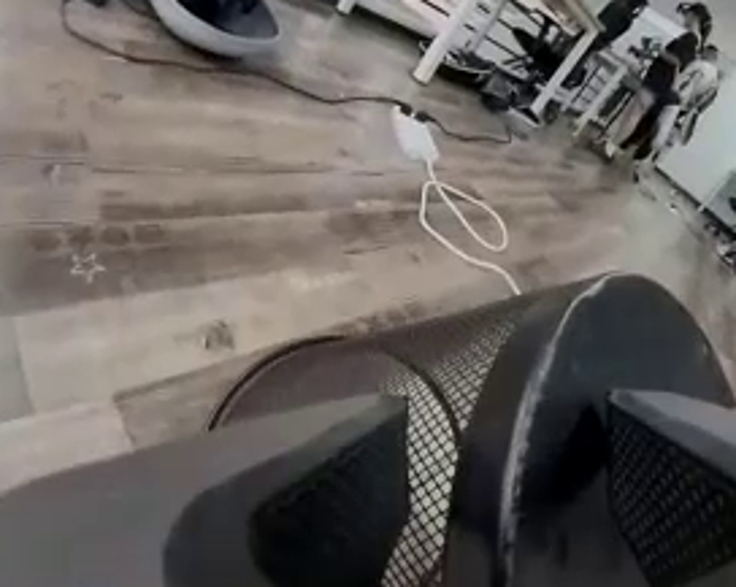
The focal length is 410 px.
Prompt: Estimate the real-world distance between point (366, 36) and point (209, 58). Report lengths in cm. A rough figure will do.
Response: I get 115 cm.

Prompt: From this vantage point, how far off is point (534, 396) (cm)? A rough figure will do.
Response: Close to 11 cm.

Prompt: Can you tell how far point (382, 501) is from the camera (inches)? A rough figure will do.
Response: Close to 4 in.

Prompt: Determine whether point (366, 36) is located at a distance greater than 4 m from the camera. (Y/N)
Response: N.

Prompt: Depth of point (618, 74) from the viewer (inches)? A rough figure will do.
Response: About 94 in.

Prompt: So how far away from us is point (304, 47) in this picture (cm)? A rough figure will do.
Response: 117 cm, roughly.

